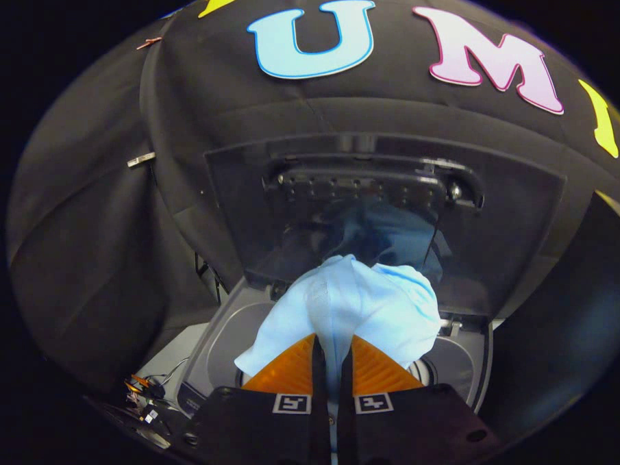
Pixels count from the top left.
Of the surface at column 436, row 122 and the surface at column 166, row 227, the one nearer the lens is the surface at column 436, row 122.
Of the surface at column 217, row 103 and the surface at column 199, row 209, the one nearer the lens is the surface at column 217, row 103.
Of the surface at column 196, row 171 and the surface at column 184, row 272, the one nearer the lens is the surface at column 196, row 171.
Seen from the camera, the surface at column 340, row 118 lies at a depth of 43 cm.
The real-world distance between the surface at column 436, row 122 and the surface at column 184, row 272 is approximately 117 cm.
A string stretched from the surface at column 166, row 227 to the surface at column 196, row 171 would measure 32 cm.
